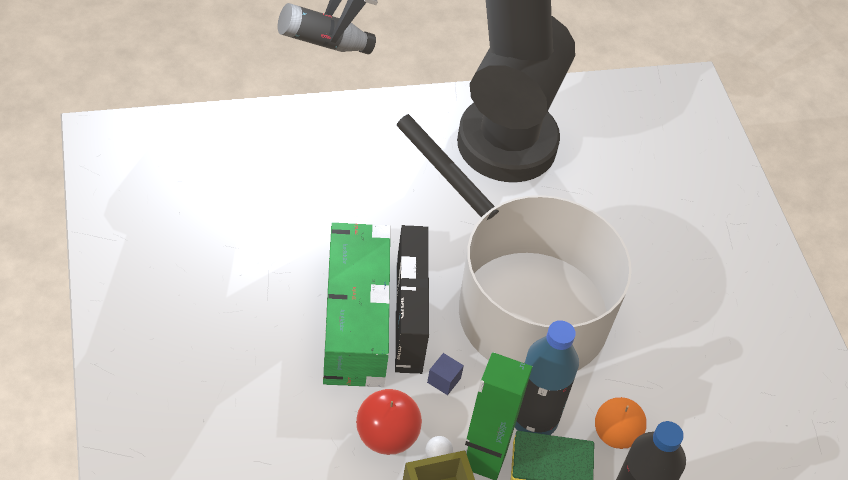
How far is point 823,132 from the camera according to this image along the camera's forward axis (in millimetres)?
3073

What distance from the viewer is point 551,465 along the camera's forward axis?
149.3cm

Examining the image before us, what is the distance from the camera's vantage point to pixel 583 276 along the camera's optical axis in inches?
66.61

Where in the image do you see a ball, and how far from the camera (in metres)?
(438, 446), 1.486 metres

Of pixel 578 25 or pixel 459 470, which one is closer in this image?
pixel 459 470

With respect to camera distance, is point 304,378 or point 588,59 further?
point 588,59

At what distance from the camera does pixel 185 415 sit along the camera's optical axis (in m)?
1.515

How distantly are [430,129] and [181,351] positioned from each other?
1.627 feet

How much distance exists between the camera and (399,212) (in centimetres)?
173.4

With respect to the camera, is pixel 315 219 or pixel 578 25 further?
pixel 578 25

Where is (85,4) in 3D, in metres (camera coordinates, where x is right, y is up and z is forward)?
(-0.809, 0.563, 3.101)

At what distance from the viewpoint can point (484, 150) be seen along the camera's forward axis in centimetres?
177.0

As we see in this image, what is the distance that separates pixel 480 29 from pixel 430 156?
1609 mm

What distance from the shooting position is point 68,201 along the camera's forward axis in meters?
1.692

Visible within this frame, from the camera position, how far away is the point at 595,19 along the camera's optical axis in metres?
3.242

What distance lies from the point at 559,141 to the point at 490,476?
521mm

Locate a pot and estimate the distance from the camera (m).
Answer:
(533,266), 1.694 m

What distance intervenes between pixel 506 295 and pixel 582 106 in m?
0.372

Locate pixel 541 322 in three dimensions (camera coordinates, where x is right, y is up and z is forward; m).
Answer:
(0.149, -0.104, 1.640)
